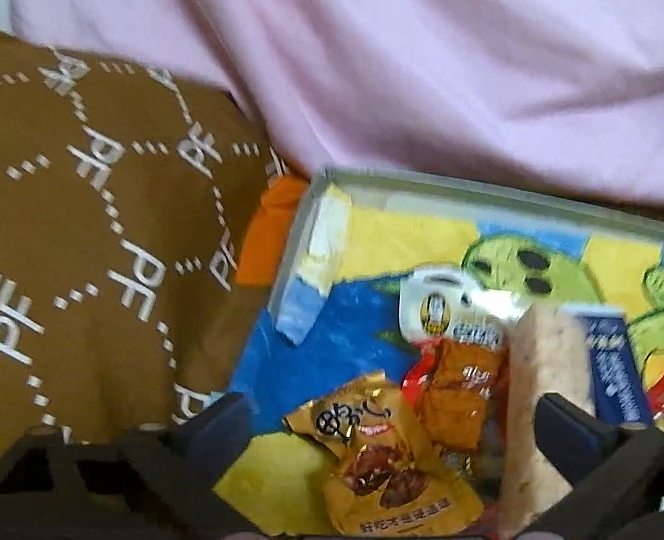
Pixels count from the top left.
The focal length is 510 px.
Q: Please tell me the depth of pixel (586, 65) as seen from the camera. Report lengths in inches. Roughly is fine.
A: 13 in
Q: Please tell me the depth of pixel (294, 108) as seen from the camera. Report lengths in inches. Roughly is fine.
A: 14 in
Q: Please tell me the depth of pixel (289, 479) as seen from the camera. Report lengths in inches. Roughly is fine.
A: 9 in
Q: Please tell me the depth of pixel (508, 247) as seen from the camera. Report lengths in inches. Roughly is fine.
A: 14 in
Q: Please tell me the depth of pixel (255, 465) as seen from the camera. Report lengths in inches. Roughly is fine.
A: 8 in
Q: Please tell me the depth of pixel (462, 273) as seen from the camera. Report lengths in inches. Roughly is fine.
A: 13 in
